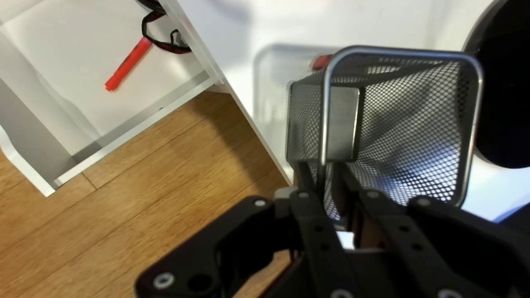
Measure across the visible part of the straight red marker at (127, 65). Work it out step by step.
Real size ≈ 12.2 cm
Edges: (107, 90), (148, 40)
Apparent size = √((148 − 107)² + (90 − 40)²) = 65 px
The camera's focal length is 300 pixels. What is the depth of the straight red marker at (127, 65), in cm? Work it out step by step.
Distance from the camera = focal length × real size / apparent size = 300 × 12.2 / 65 = 56.3 cm
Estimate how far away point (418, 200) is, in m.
0.12
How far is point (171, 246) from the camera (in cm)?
103.5
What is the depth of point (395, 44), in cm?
28.7
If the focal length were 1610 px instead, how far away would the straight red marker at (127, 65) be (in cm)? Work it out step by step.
Distance from the camera = focal length × real size / apparent size = 1610 × 12.2 / 65 = 302.2 cm
